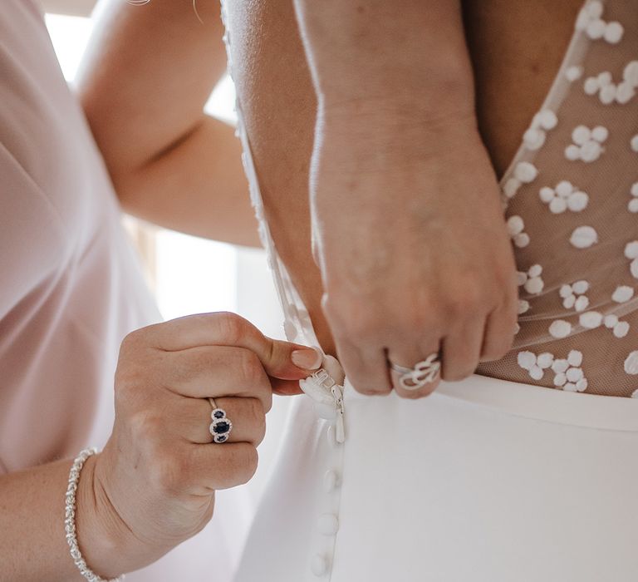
1. What would the sapphire and diamond ring at (219, 424) measure tip to tip?
A. 2.0 centimeters
B. 3.9 centimeters
A. 2.0 centimeters
2. Sanity check: how long is the silver knot ring at (418, 372) really?
1.7 centimeters
3. Compute the depth of the sapphire and diamond ring at (219, 424) in camera coordinates.
A. 102.8 centimeters
B. 48.4 centimeters
B. 48.4 centimeters
